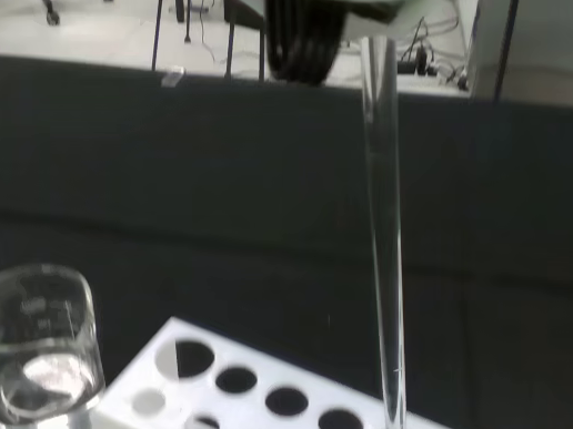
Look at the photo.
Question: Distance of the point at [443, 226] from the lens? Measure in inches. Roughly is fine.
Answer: 24

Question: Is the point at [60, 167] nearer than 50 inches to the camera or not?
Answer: yep

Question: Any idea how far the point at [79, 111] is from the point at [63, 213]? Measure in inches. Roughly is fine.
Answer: 8

